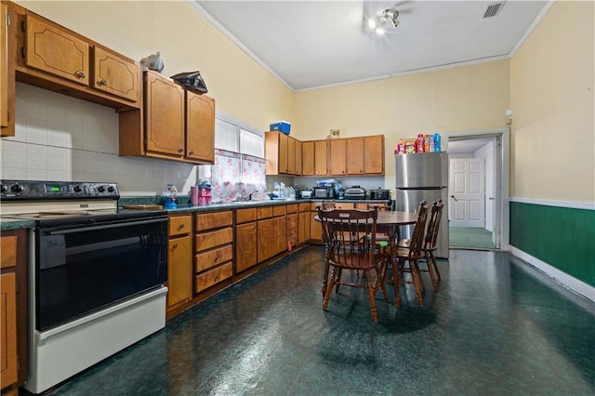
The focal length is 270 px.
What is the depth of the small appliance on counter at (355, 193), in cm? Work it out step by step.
Edges: (343, 192), (366, 192)
Actual size ~ 42.9 cm
Size in pixels = 366 - 343 = 23 px
Distance = focal length * actual size / size in pixels = 270 * 42.9 / 23 = 503.6 cm
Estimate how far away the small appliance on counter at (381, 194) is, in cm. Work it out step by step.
Edges: (370, 193), (390, 193)
Actual size ~ 38.0 cm
Size in pixels = 390 - 370 = 20 px
Distance = focal length * actual size / size in pixels = 270 * 38.0 / 20 = 513.0 cm
